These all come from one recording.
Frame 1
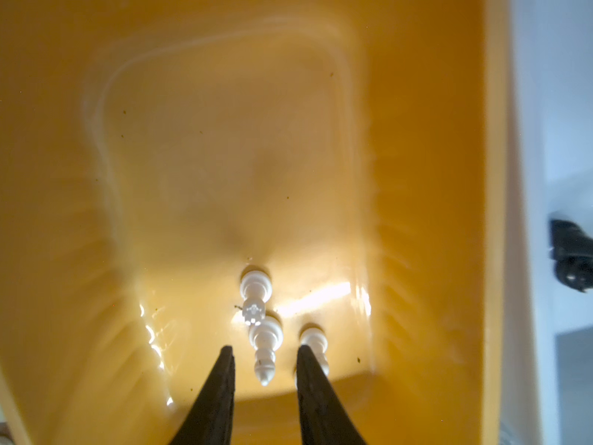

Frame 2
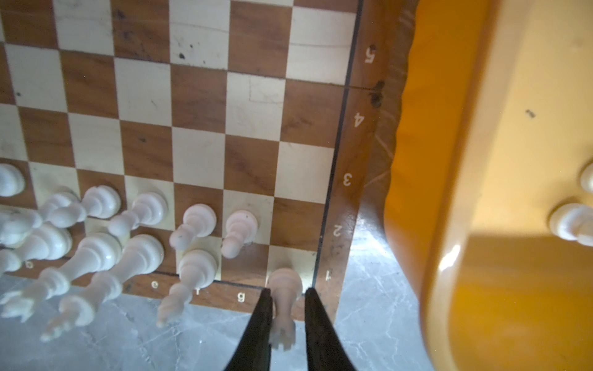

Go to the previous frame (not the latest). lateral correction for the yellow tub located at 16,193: left by 3.6 in
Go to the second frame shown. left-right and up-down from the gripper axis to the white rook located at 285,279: left by 0.0 in / up by 0.1 in
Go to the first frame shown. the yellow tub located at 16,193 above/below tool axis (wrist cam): up by 2.1 in
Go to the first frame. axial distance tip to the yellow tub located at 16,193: 1.0 in
